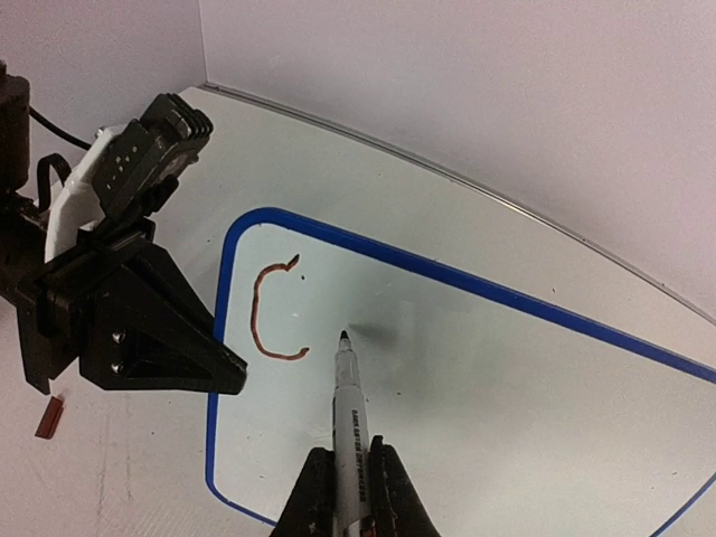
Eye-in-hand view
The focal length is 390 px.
Prompt: Find the depth of pixel (339, 143).
Options: 520 mm | 2182 mm | 1065 mm | 4471 mm
Response: 520 mm

Prompt: Find the depth of pixel (200, 358).
Options: 165 mm | 340 mm
Response: 165 mm

Prompt: Find the depth of pixel (312, 424).
Options: 97 mm | 180 mm
Response: 180 mm

Prompt: Find the depth of pixel (236, 20).
Options: 519 mm | 285 mm
Response: 519 mm

Prompt: Find the depth of pixel (634, 422).
Options: 87 mm | 140 mm | 224 mm | 359 mm
Response: 140 mm

Prompt: Find the depth of pixel (197, 510).
Options: 170 mm | 338 mm | 239 mm | 476 mm
Response: 239 mm

